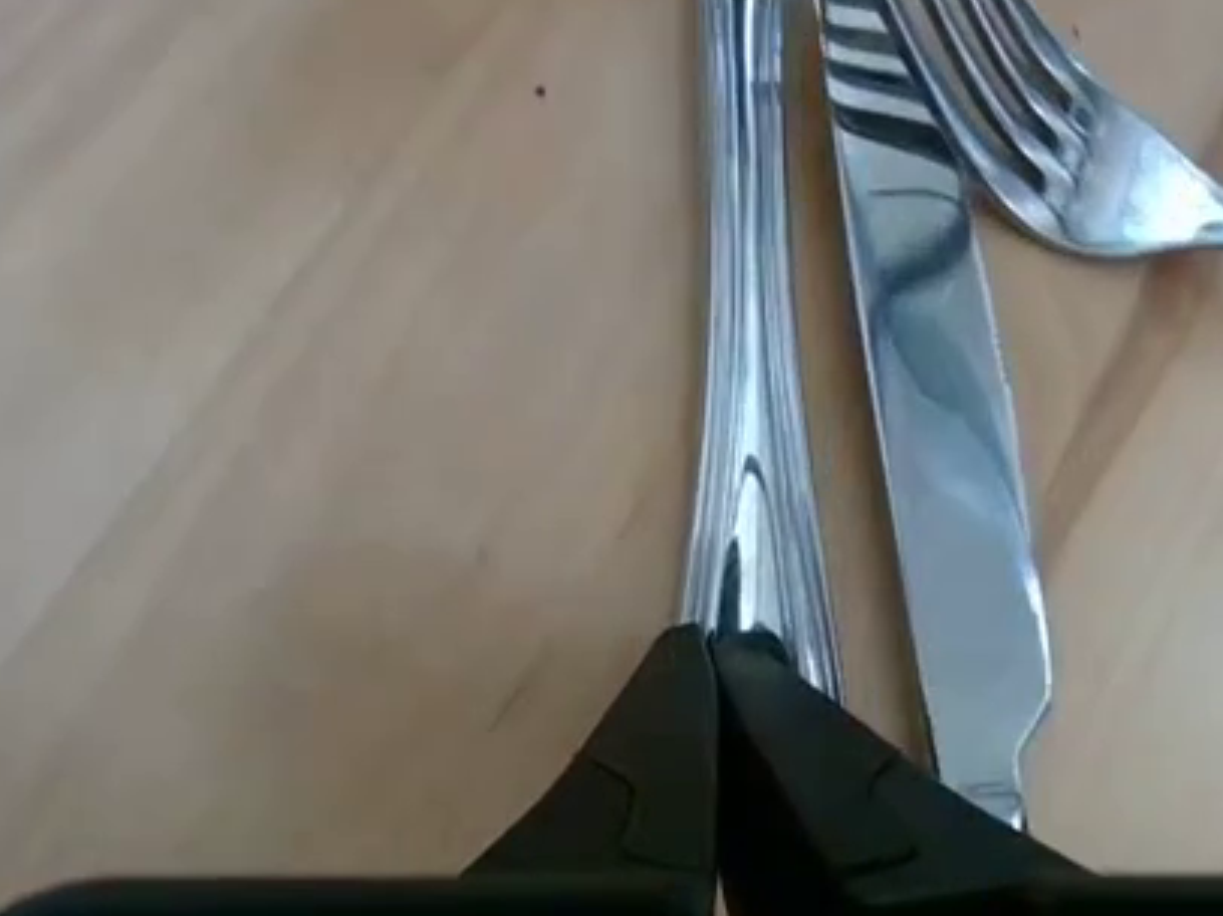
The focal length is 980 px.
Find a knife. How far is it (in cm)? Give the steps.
Position in the image: (941, 387)
Edge pixels: (875, 402), (1009, 380)
Size in pixels = sqrt((1009 - 875)^2 + (402 - 380)^2) = 136 px
True size: about 1.8 cm
Depth = focal length * true size / size in pixels = 980 * 1.8 / 136 = 13.0 cm
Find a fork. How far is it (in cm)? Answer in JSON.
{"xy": [1088, 176], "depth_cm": 12.6}
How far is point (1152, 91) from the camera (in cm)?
13.4
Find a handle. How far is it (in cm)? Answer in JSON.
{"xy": [754, 580], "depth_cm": 11.2}
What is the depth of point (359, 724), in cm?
10.2
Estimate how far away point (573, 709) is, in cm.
10.6
